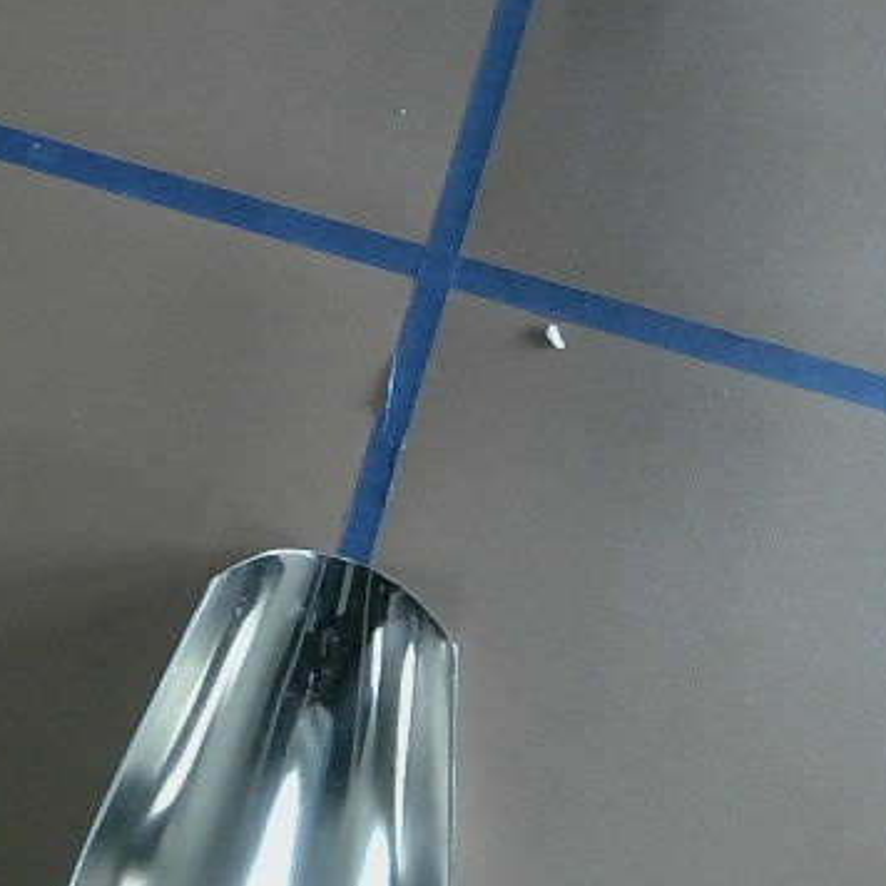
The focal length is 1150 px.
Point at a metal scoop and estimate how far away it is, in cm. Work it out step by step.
Pixel: (262, 877)
Opposite edges: (113, 786), (452, 792)
Span in pixels = √((452 - 113)² + (792 - 786)²) = 339 px
True span ≈ 9.3 cm
Distance = focal length × true span / span in pixels = 1150 × 9.3 / 339 = 31.5 cm
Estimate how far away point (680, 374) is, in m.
0.334
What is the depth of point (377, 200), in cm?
33.6
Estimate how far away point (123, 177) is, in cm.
33.7
